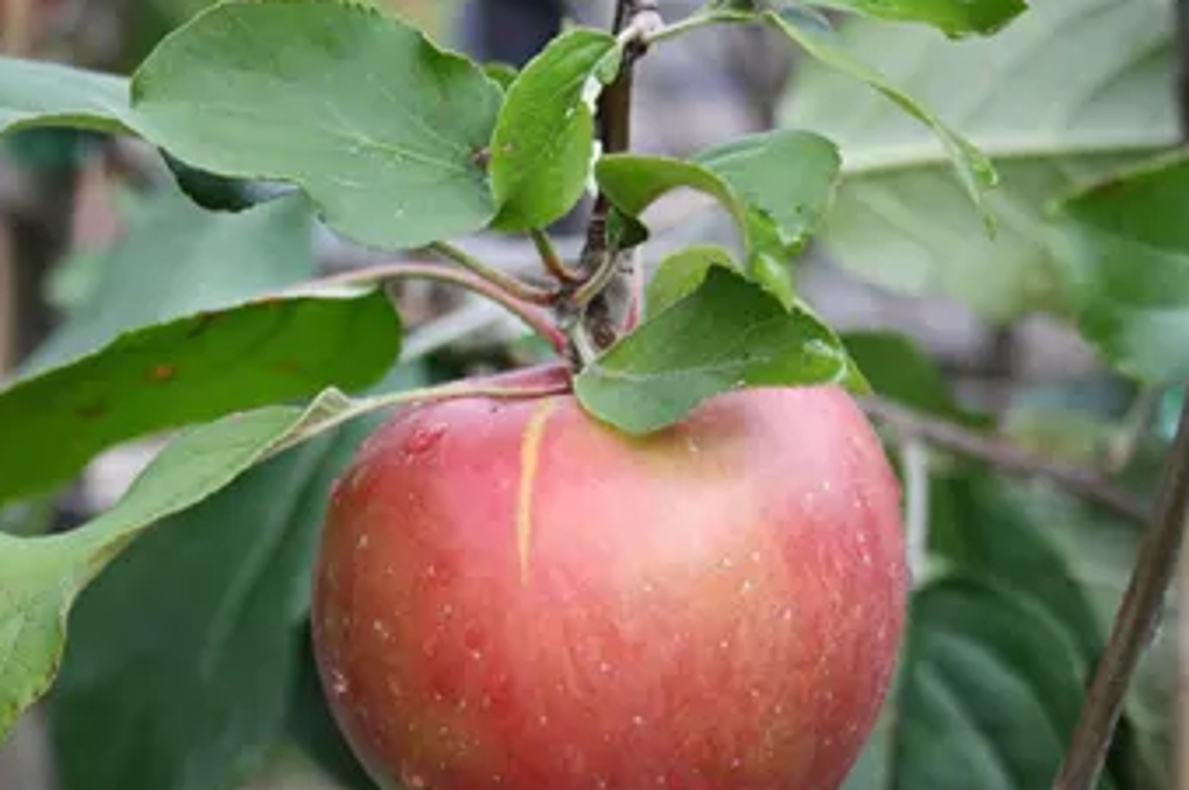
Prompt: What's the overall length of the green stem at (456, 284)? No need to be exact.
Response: I make the green stem at (456, 284) about 34 mm.

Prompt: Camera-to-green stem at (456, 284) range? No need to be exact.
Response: Roughly 457 mm from the viewpoint.

